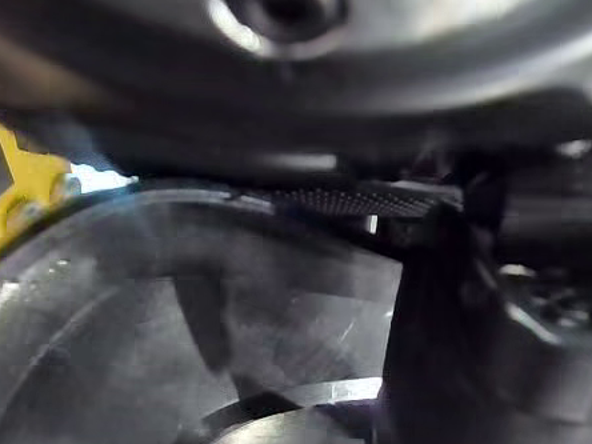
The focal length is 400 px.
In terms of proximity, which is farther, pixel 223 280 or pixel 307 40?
pixel 223 280

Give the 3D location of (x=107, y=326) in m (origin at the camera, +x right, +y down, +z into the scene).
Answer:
(-0.038, 0.021, 0.082)

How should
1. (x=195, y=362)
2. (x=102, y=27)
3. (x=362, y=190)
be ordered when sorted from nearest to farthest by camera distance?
1. (x=102, y=27)
2. (x=362, y=190)
3. (x=195, y=362)

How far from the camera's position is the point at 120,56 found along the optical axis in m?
0.049

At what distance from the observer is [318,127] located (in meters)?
0.051

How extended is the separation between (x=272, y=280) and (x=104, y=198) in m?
0.036

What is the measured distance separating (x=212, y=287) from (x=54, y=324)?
0.030m

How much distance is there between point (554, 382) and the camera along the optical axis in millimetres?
43

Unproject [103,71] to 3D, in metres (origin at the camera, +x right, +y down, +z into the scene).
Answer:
(-0.022, -0.017, 0.050)

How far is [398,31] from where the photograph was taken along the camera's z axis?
46 mm

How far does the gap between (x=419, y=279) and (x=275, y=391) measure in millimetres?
55

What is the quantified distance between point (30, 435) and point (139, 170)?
0.056 metres

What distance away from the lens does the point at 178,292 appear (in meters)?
0.086

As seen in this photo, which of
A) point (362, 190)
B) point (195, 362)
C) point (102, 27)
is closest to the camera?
point (102, 27)

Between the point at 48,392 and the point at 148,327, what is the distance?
21 millimetres

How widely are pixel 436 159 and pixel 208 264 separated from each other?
0.167ft

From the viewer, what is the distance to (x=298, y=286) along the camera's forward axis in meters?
0.091

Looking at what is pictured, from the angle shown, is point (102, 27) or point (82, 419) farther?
point (82, 419)

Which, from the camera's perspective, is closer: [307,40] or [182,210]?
[307,40]

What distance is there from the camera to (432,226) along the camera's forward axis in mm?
63

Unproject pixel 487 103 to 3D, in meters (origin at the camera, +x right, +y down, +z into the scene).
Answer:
(0.023, -0.014, 0.050)

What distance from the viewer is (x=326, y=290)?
94mm

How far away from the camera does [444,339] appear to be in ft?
0.175
